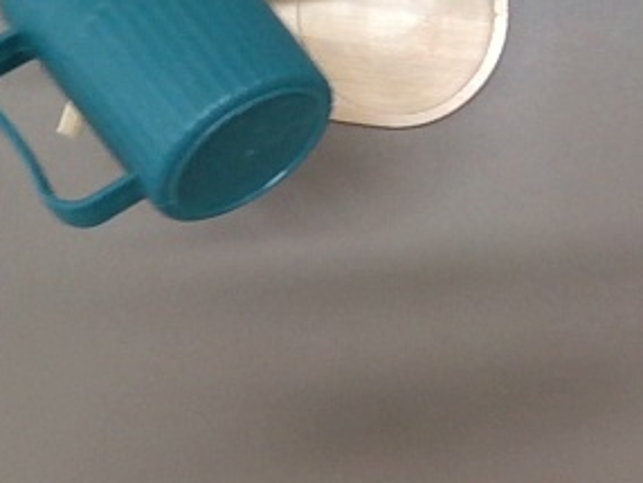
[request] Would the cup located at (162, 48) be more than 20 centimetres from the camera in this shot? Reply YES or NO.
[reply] YES
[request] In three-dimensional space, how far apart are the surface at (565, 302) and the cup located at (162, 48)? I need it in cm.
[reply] About 35.4 centimetres
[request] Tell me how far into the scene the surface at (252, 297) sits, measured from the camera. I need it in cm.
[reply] About 58.7 centimetres
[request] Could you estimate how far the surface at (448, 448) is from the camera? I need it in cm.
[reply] About 58.6 centimetres
